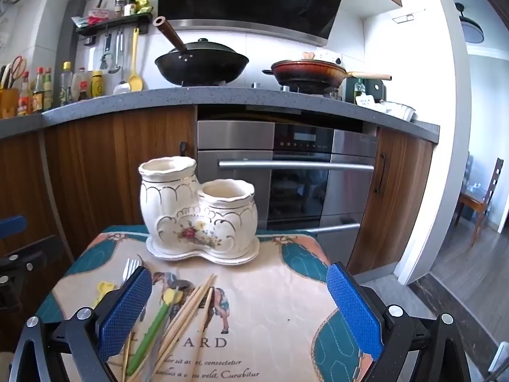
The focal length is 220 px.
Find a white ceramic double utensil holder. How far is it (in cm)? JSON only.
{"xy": [209, 220], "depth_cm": 28.3}
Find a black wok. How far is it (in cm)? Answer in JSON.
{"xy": [203, 62], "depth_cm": 58.5}
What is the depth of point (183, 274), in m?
0.304
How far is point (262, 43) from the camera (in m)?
0.891
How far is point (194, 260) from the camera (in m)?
0.334
